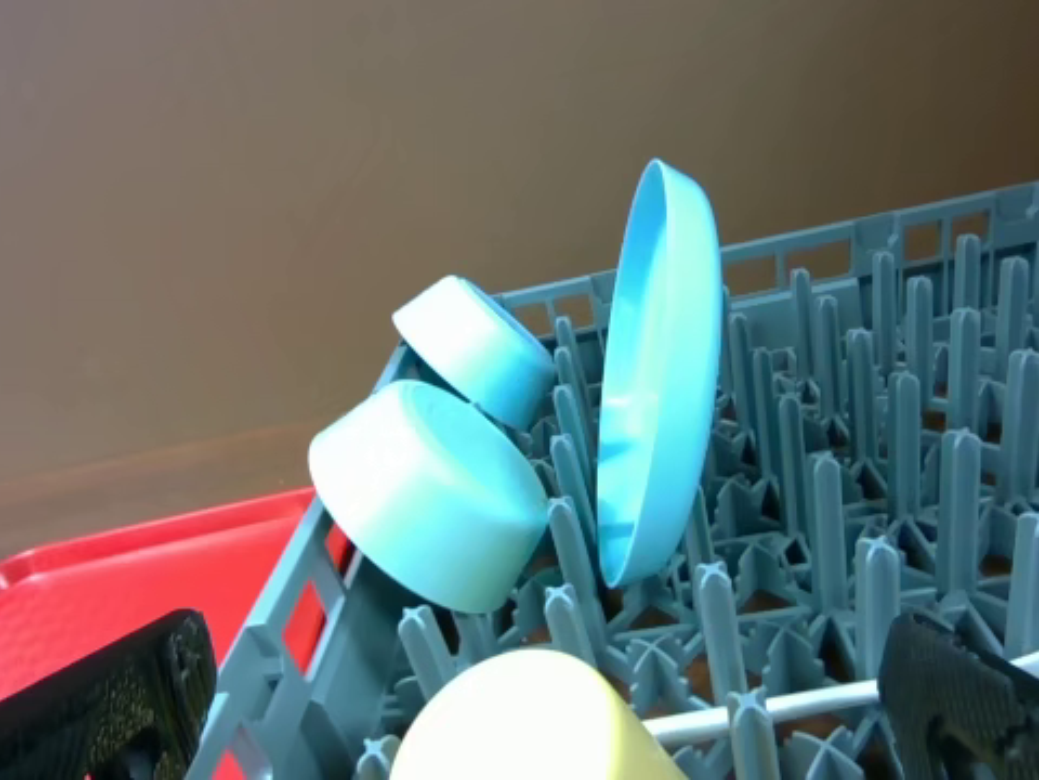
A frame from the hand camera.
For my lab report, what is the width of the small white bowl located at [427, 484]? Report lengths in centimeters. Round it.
~10 centimeters

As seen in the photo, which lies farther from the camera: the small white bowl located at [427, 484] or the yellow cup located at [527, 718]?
The small white bowl

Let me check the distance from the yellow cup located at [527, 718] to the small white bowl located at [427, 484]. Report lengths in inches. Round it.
~5 inches

